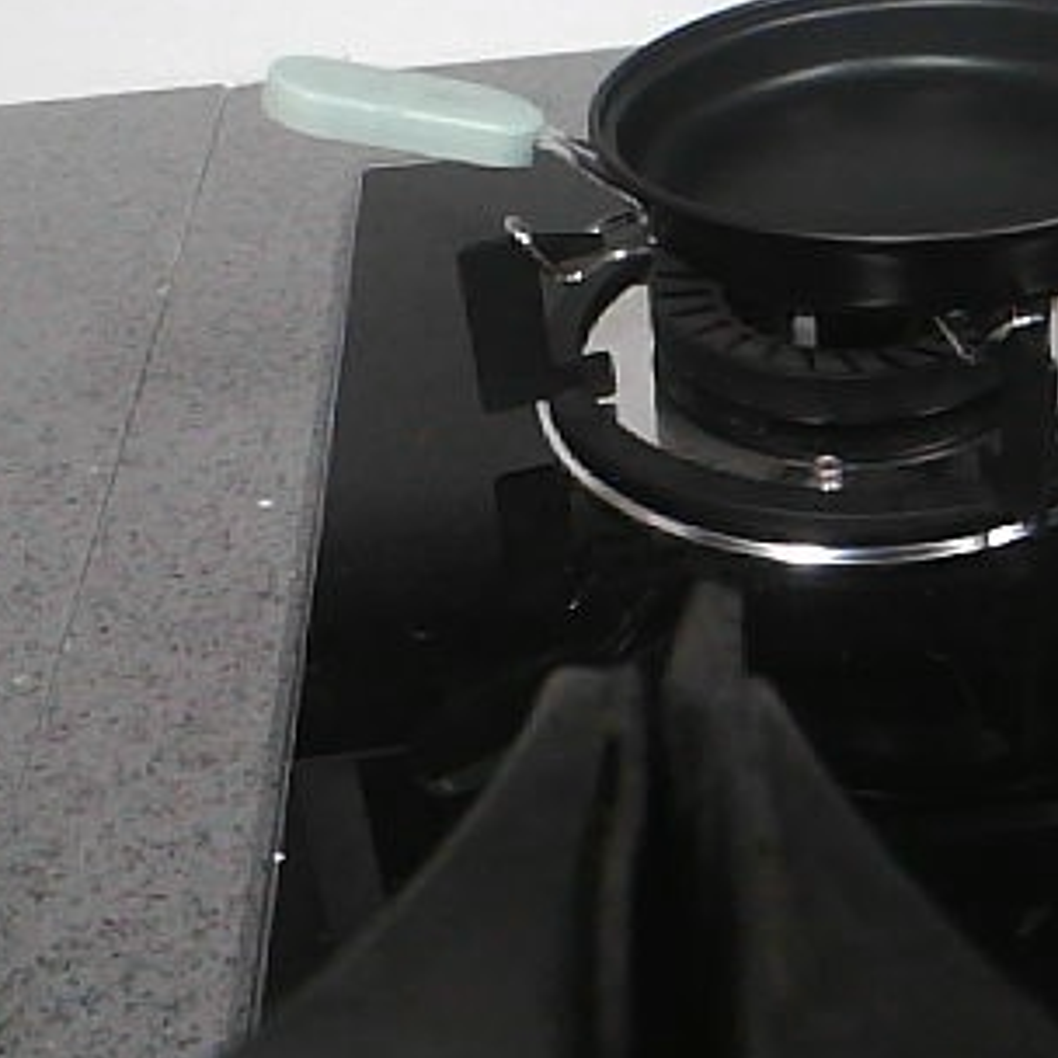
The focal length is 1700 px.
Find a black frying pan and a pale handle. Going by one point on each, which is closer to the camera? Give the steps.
Black frying pan: pixel (920, 144), depth ~ 47.8 cm
Pale handle: pixel (422, 116), depth ~ 39.1 cm
Depths: 39.1 < 47.8
Closer to the camera: pale handle
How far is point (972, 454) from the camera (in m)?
0.427
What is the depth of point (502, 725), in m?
0.381
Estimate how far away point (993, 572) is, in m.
0.411
